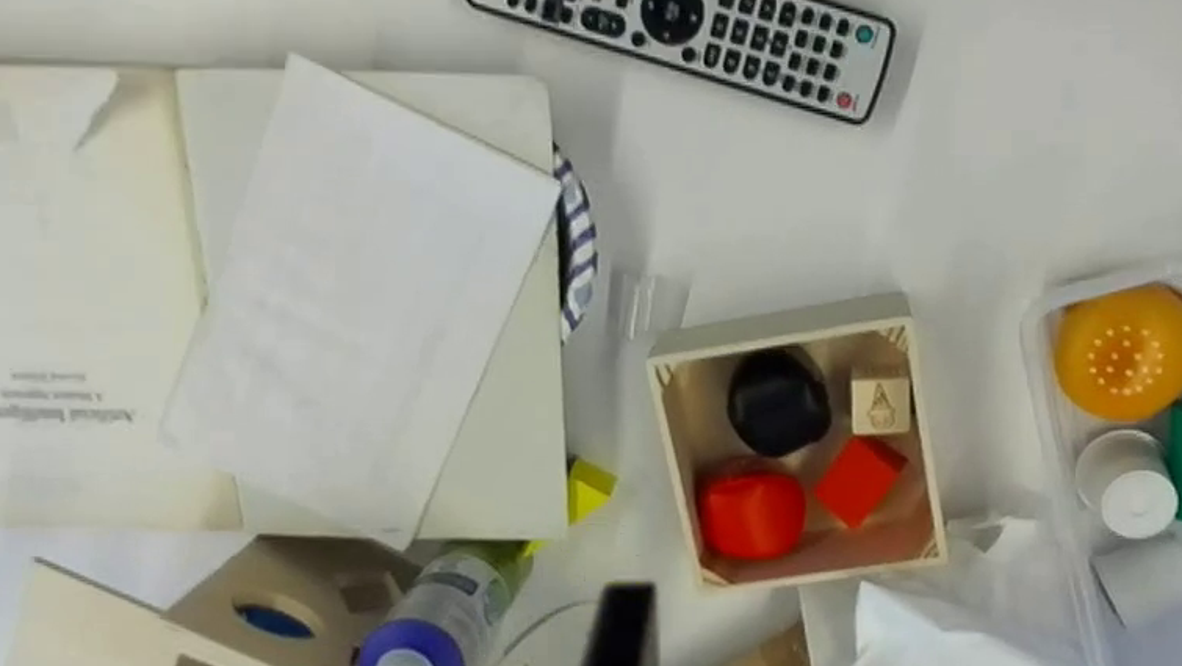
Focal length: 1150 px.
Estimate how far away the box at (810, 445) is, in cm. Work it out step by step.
Physical size: about 14.1 cm
Edges: (669, 469), (925, 426)
Size in the image = sqrt((925 - 669)^2 + (469 - 426)^2) = 260 px
Distance = focal length * physical size / size in the image = 1150 * 14.1 / 260 = 62.4 cm
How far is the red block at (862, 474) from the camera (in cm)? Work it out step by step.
Physical size: about 4.6 cm
Edges: (835, 513), (885, 443)
Size in the image = sqrt((885 - 835)^2 + (513 - 443)^2) = 86 px
Distance = focal length * physical size / size in the image = 1150 * 4.6 / 86 = 61.5 cm
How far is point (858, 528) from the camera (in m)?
0.630
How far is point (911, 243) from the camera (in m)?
0.603
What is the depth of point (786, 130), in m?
0.583
